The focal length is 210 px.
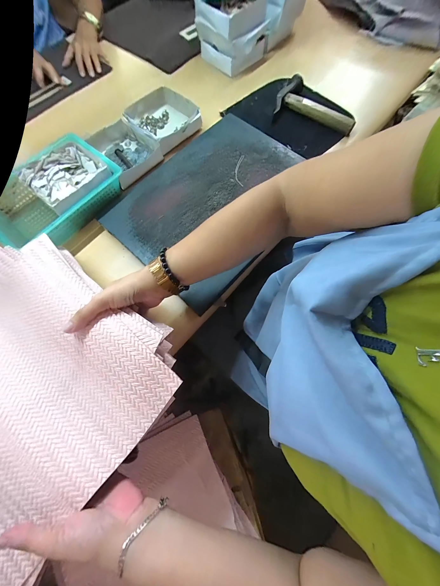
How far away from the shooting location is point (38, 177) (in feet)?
1.32

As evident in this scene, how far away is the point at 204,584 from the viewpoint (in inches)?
7.99

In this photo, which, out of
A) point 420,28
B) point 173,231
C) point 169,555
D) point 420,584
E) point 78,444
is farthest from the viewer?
point 420,28

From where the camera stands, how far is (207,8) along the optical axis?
0.48 m

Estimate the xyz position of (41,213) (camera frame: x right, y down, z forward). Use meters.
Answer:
(-0.392, -0.175, 0.455)

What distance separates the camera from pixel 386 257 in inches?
5.72

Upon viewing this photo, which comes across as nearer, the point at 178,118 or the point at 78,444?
the point at 78,444

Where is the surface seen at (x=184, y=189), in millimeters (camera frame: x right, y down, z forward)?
(-73, -215, 429)

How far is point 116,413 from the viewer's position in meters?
0.28

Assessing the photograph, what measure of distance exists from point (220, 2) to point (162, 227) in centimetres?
54.9

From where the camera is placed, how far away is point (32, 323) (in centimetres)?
30.2

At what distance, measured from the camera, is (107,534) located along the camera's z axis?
0.682ft

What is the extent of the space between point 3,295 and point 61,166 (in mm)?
286

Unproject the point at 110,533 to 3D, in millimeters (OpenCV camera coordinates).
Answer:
(-111, 243, 209)

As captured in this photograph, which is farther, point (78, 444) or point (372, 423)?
point (78, 444)

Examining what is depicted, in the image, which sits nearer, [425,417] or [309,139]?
[425,417]

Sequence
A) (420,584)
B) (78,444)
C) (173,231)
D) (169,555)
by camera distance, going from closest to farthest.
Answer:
(420,584) → (169,555) → (78,444) → (173,231)

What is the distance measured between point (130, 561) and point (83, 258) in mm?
440

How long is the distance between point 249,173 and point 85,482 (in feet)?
1.82

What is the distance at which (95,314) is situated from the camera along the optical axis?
0.27 meters

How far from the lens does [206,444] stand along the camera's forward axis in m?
0.47

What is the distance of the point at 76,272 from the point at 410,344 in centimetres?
39.0

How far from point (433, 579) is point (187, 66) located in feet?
3.29
